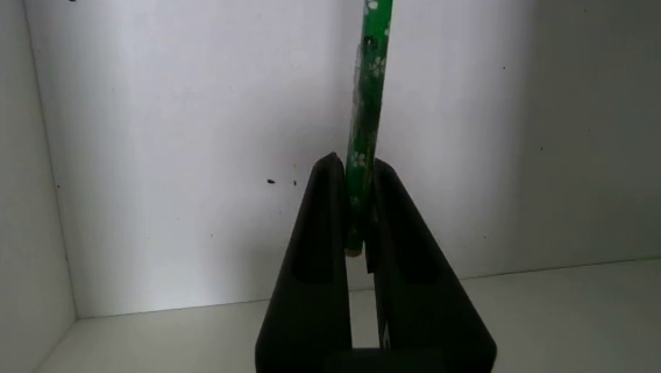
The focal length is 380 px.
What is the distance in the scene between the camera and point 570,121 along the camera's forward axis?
0.651 feet

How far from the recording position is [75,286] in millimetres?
176

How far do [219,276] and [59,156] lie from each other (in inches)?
3.50

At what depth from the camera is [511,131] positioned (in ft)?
0.637

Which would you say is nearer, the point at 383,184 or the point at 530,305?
the point at 383,184

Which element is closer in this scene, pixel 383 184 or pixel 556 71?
pixel 383 184

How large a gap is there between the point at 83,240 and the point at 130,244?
0.021 metres

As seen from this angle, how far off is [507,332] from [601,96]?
0.132 m

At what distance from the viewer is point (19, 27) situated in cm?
14.1

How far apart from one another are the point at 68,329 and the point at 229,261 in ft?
0.252

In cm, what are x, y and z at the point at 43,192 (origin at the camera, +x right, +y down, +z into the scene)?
(-11.9, 0.3, 15.5)

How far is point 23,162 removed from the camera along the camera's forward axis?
0.470 ft

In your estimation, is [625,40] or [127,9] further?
[625,40]

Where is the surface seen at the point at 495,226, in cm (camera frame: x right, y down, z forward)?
(8.8, 2.2, 20.6)

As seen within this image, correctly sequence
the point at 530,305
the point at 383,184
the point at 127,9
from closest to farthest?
the point at 383,184 < the point at 127,9 < the point at 530,305

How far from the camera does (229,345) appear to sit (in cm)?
16.3

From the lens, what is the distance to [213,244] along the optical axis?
0.182 metres

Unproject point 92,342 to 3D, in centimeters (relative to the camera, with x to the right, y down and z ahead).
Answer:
(-10.3, 6.7, 16.4)

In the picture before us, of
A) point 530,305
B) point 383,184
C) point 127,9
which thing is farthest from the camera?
point 530,305

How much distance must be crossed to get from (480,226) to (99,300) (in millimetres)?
194

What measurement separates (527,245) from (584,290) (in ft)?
0.111

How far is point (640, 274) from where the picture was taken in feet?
0.699

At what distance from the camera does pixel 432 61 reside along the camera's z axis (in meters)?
0.179
